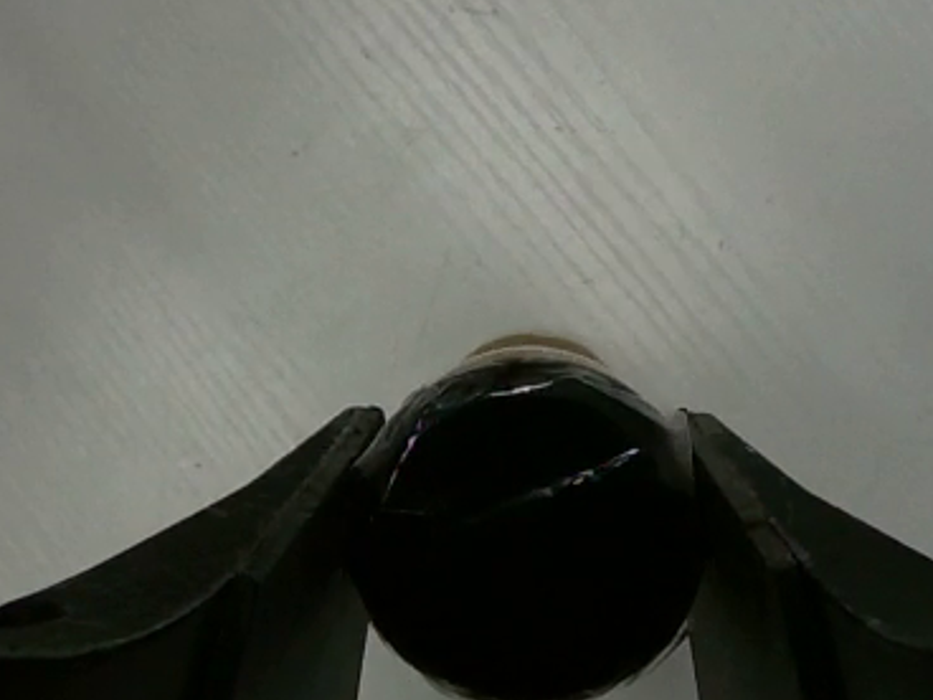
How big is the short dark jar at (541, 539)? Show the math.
True size ≈ 4.1 cm
Edge pixels: (383, 432), (684, 635)
Size in the image = √((684 − 383)² + (635 − 432)²) = 363 px
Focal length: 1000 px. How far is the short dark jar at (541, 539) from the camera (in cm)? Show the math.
Distance = focal length × true size / size in the image = 1000 × 4.1 / 363 = 11.3 cm
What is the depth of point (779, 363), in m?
0.216
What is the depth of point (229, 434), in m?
0.216
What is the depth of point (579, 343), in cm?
21.6
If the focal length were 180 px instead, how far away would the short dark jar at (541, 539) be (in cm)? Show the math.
Distance = focal length × true size / size in the image = 180 × 4.1 / 363 = 2.0 cm
